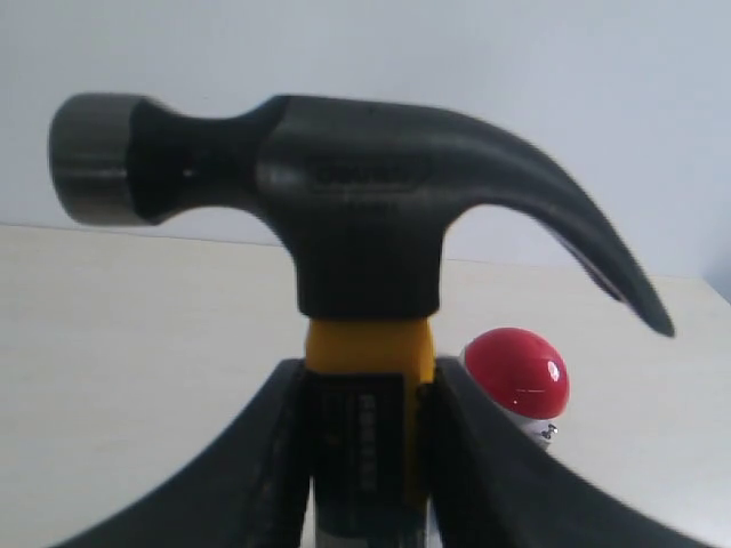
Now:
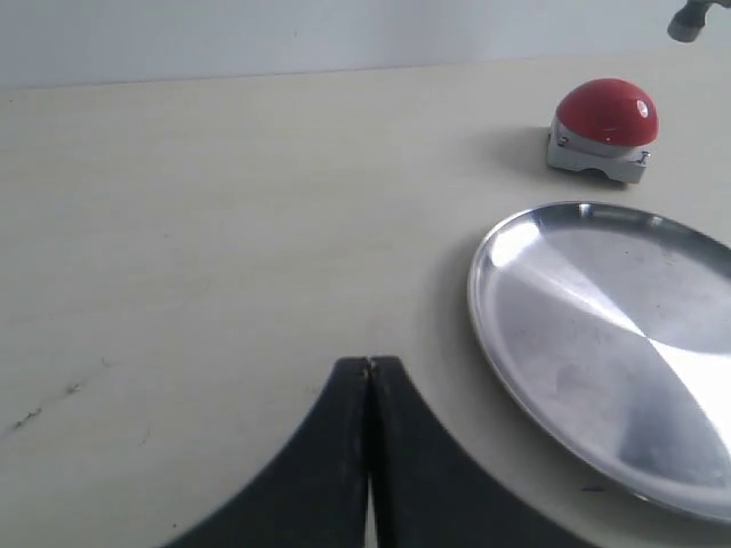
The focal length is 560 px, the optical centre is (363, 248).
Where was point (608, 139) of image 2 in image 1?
[515, 403]
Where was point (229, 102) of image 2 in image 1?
[91, 273]
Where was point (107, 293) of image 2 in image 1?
out of view
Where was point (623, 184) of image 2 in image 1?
hidden
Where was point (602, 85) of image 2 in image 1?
[512, 336]
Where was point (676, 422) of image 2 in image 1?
out of view
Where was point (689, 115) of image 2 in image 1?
[597, 358]
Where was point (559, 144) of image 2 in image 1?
hidden
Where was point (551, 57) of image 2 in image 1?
[469, 261]
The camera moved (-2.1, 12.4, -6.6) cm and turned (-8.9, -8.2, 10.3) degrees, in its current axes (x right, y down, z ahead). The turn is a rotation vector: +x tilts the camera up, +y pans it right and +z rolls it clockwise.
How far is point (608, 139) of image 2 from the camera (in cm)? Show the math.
Match in image 1: (515, 403)
Lens distortion: small
With the camera's turn undone = (515, 403) rotated by (8.9, 8.2, -10.3) degrees = (618, 281)
Parallax in y = 281 - 139 = 142 px
Pixels from centre = 281 - 248 = 33 px
Depth = (focal length × move down - pixels from centre × move ahead) / parallax = (560 × 12.4 - 33 × (-6.6)) / 142 = (6944 - (-217.8)) / 142 = 7161.8 / 142 = 50.4 cm
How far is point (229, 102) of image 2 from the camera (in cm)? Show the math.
Match in image 1: (91, 273)
Lens distortion: small
With the camera's turn undone = (91, 273) rotated by (8.9, 8.2, -10.3) degrees = (185, 226)
Parallax in y = 226 - 102 = 124 px
Pixels from centre = 226 - 248 = -22 px
Depth = (focal length × move down - pixels from centre × move ahead) / parallax = (560 × 12.4 - (-22) × (-6.6)) / 124 = (6944 - 145.2) / 124 = 6798.8 / 124 = 54.8 cm
